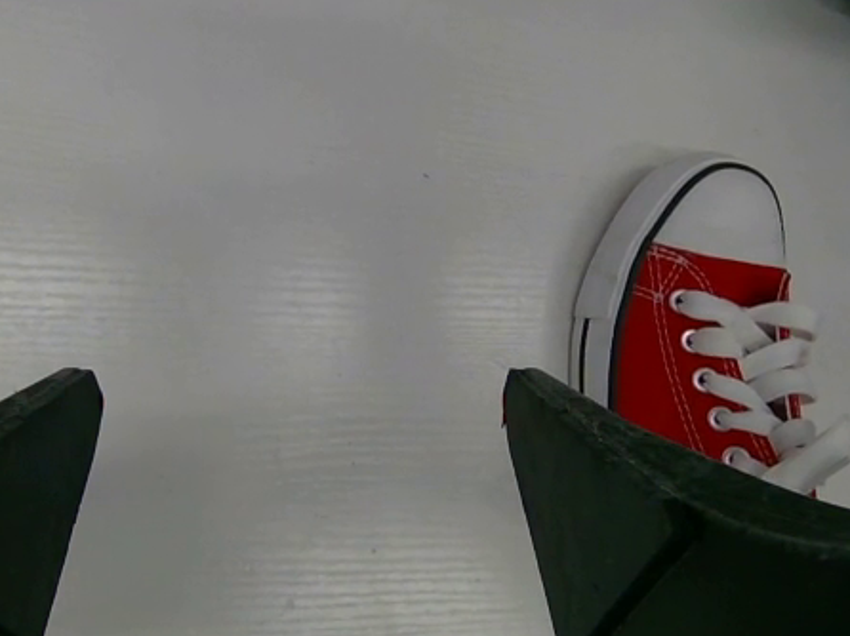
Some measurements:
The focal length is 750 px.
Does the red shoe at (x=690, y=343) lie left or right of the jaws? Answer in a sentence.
In the photo, the red shoe at (x=690, y=343) is found to the right of the gripper.

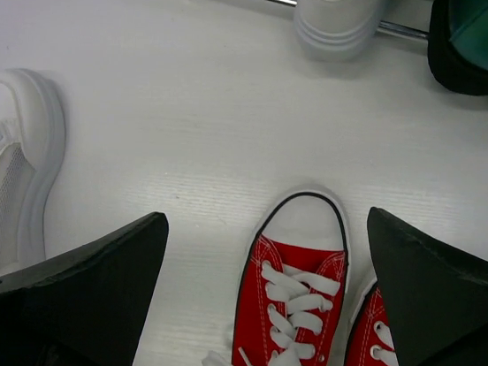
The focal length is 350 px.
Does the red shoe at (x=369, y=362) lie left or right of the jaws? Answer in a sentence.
In the photo, the red shoe at (x=369, y=362) is found to the right of the gripper.

